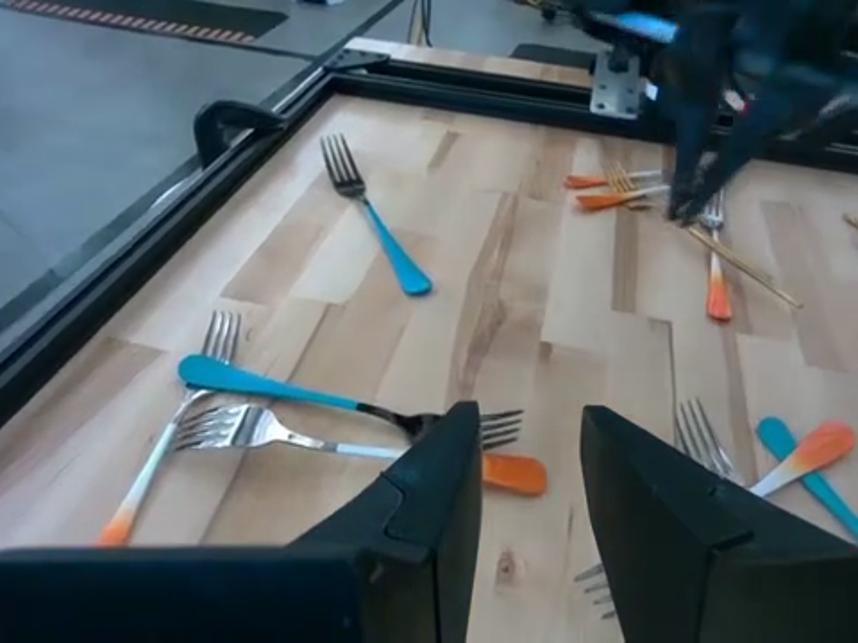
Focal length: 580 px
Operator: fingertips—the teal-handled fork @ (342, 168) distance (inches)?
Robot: 17.7 inches
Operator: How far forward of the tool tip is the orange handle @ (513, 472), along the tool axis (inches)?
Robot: 6.4 inches
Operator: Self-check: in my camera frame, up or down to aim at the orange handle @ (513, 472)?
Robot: down
